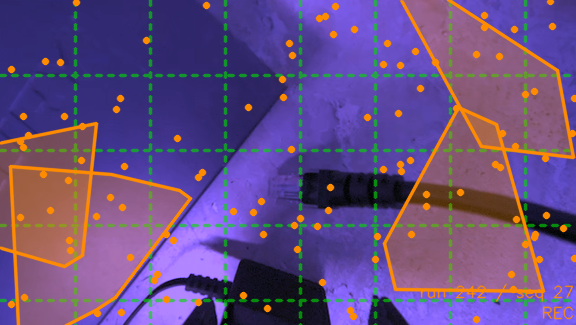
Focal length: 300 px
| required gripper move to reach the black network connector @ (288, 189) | left 0.0 inches, up 0.9 inches and forward 1.2 inches |
